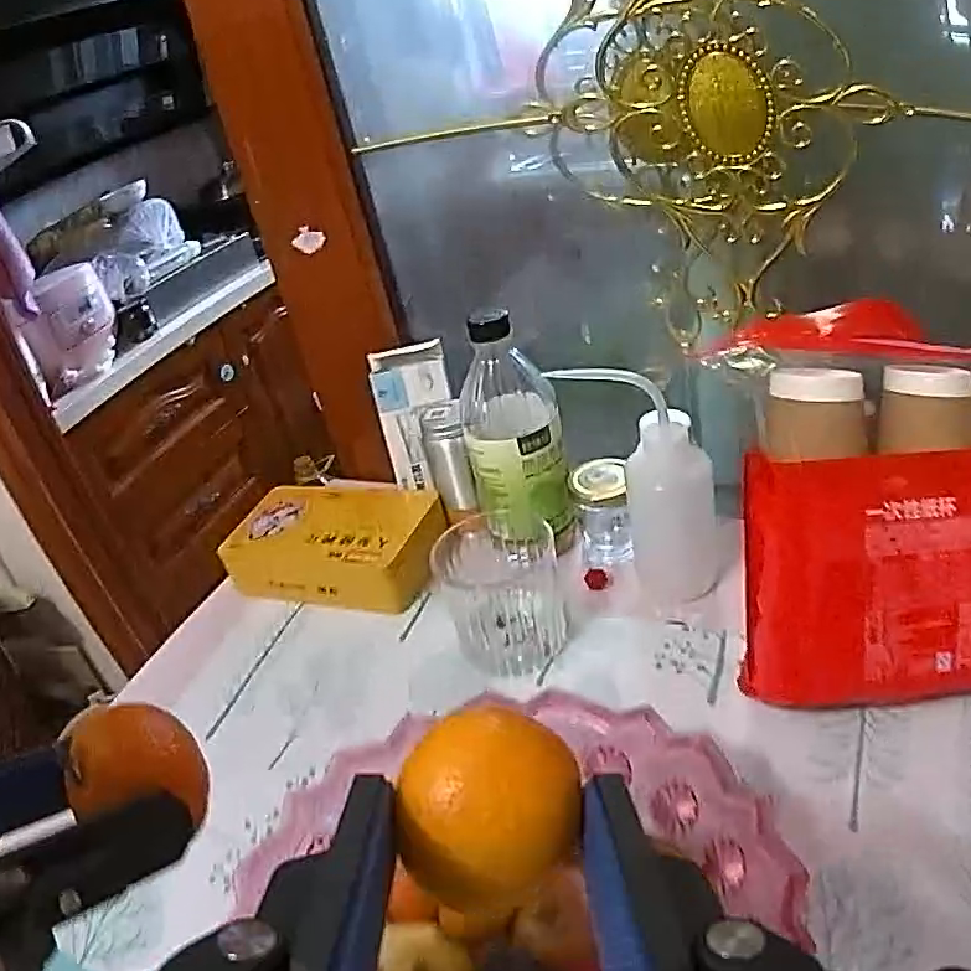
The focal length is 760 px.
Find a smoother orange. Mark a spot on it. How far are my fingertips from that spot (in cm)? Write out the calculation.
Where the fingertips would meet: pixel (492, 806), depth: about 12.9 cm
Smoother orange: pixel (487, 807), depth: about 11.0 cm
Ahead = object depth - fingertip depth = 11.0 - 12.9 = -1.9 cm
Right of the fingertips: about -0.1 cm
Down from the fingertips: about -0.5 cm
Distance = sqrt(ahead^2 + right^2 + down^2) = sqrt((-1.9)^2 + (-0.1)^2 + (-0.5)^2) = 2.0 cm
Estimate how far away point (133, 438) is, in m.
1.347
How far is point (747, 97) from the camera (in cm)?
40.1
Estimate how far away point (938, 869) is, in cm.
34.0
